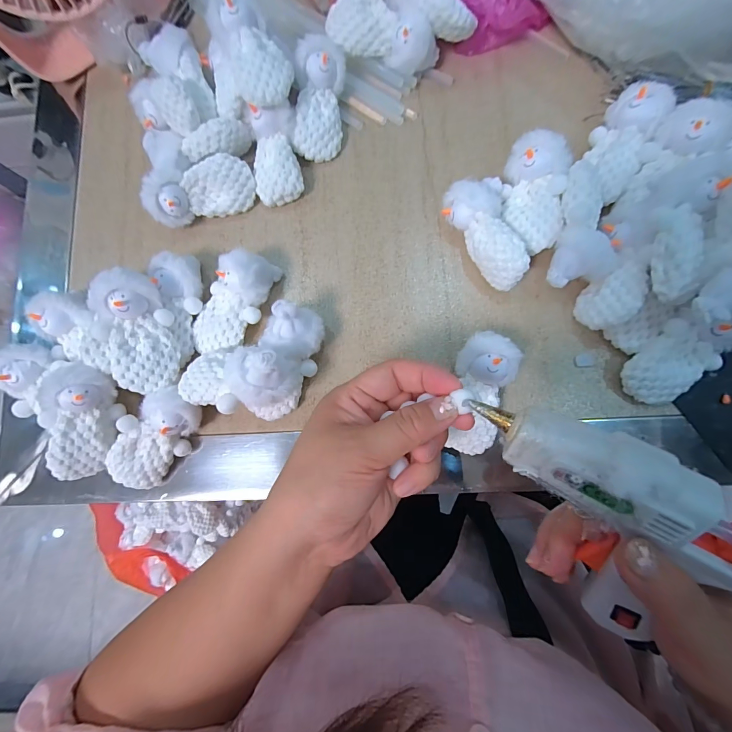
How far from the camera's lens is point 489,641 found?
0.631 ft

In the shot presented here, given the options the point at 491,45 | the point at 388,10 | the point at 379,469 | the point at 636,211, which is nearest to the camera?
the point at 379,469

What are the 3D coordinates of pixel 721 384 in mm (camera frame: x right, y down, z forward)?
(254, 14, 250)

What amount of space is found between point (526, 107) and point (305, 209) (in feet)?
0.670

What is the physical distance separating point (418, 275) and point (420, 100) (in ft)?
0.521

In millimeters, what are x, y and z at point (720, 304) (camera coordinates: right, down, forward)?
(194, -34, 191)

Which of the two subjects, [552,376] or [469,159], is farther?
[469,159]

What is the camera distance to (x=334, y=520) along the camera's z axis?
16.4cm

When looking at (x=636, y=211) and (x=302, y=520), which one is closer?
(x=302, y=520)

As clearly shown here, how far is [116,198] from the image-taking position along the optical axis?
311 millimetres

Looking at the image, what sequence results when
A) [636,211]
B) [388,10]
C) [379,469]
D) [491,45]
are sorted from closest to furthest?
[379,469], [636,211], [388,10], [491,45]

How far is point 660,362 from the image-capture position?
23.3 centimetres

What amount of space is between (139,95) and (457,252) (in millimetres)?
292

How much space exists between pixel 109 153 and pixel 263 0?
0.639 ft

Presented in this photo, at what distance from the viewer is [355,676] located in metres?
0.186

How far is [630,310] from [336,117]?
0.266 metres

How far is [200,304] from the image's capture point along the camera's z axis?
10.81 inches

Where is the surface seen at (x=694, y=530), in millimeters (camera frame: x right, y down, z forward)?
(123, 62, 131)

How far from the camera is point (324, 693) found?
0.181 m

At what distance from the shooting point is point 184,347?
271 mm

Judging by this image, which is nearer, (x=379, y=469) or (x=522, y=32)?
(x=379, y=469)

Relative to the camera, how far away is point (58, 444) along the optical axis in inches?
9.53

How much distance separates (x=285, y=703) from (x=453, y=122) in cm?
41.8
